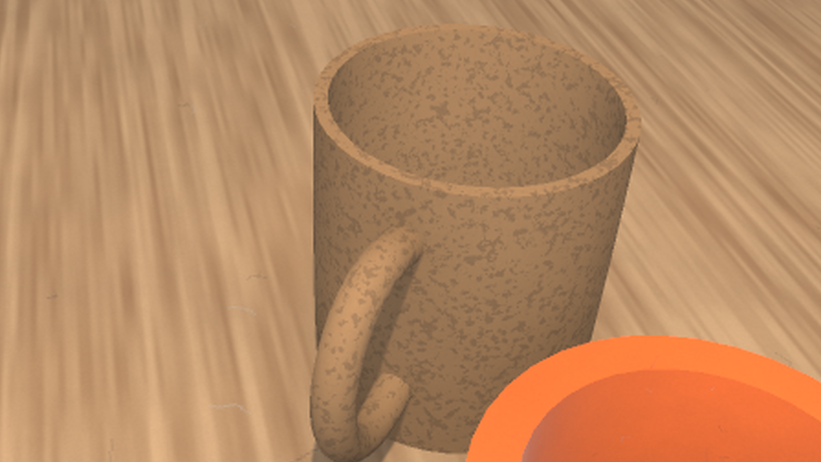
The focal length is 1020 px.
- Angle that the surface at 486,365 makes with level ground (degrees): 89 degrees
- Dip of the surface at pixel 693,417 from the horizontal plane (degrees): 90 degrees
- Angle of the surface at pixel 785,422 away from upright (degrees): 0 degrees
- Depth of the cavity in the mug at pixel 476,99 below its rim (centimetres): 8cm
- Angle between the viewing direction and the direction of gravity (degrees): 51 degrees
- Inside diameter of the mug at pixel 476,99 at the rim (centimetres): 7cm
